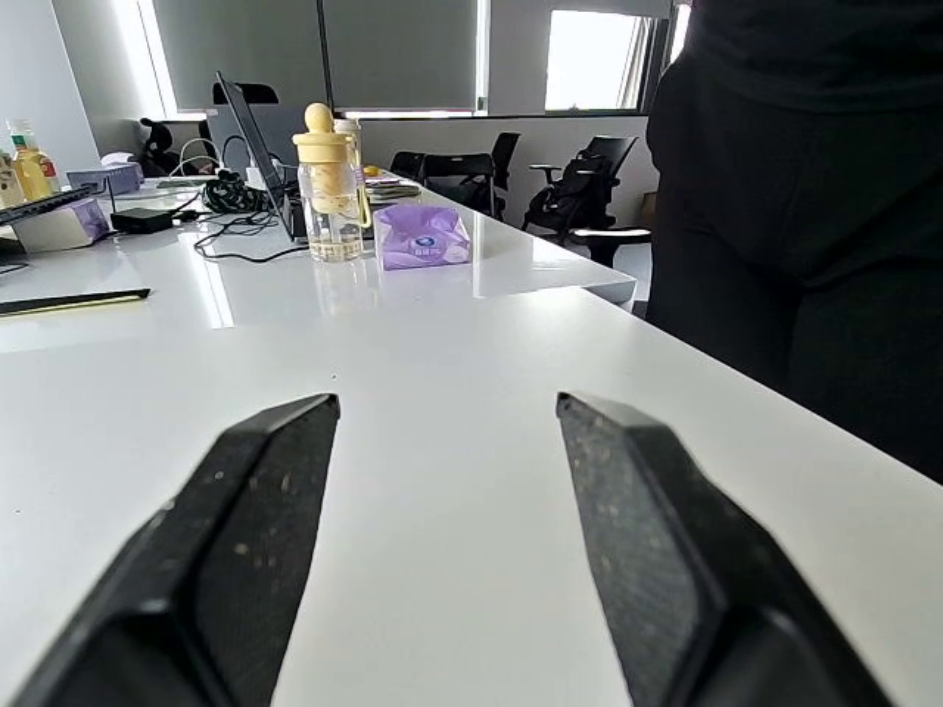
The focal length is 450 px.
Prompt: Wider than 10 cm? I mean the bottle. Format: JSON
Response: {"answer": false}

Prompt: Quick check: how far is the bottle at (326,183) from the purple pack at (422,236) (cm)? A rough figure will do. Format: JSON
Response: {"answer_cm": 14}

